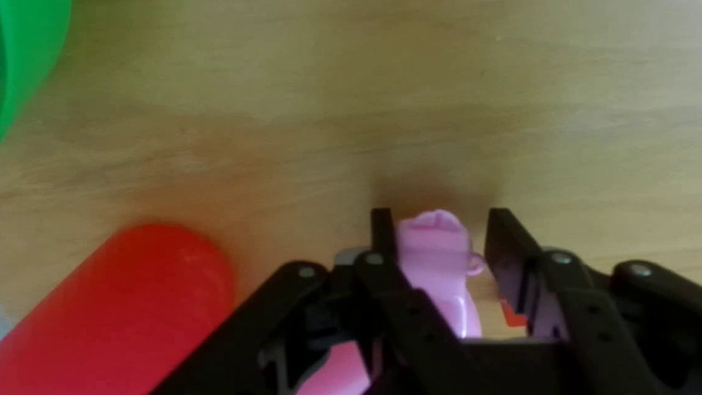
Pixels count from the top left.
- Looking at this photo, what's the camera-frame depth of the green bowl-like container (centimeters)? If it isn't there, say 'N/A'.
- 11 cm
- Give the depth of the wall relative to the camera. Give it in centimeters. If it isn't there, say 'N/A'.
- N/A
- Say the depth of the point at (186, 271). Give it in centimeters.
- 16 cm
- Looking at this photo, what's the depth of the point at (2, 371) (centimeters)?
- 11 cm
